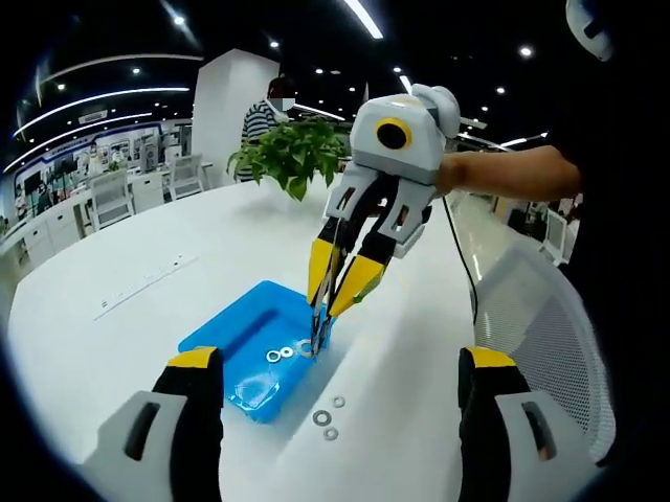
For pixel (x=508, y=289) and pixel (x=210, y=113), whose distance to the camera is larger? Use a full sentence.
When pixel (x=508, y=289) and pixel (x=210, y=113) are compared by camera distance, the farther is pixel (x=210, y=113).
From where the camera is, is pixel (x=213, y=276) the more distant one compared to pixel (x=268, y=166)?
no
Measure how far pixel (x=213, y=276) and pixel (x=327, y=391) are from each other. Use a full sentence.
The actual distance between pixel (x=213, y=276) and pixel (x=327, y=391) is close to 304 mm.
